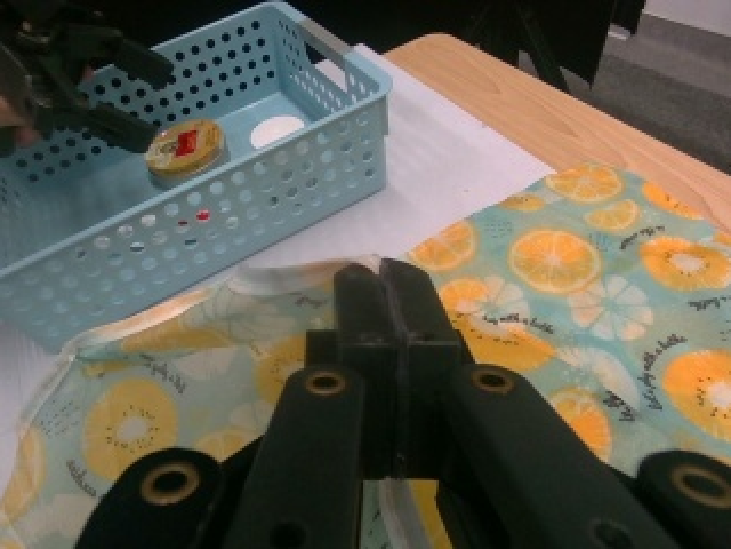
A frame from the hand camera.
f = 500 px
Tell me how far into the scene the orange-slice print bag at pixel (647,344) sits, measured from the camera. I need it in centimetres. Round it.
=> Estimated at 27 cm.
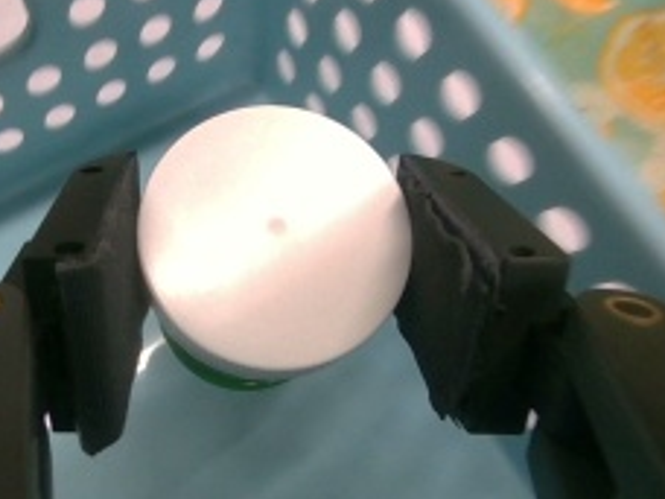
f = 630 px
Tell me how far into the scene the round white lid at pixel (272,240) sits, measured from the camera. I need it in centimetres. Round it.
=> Estimated at 10 cm.
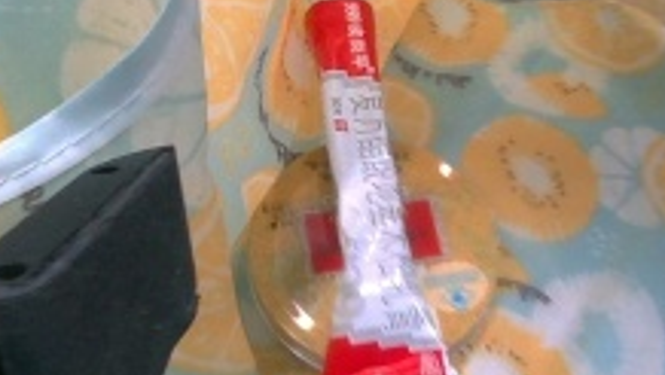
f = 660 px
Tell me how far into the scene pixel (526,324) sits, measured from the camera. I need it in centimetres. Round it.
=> Estimated at 20 cm.
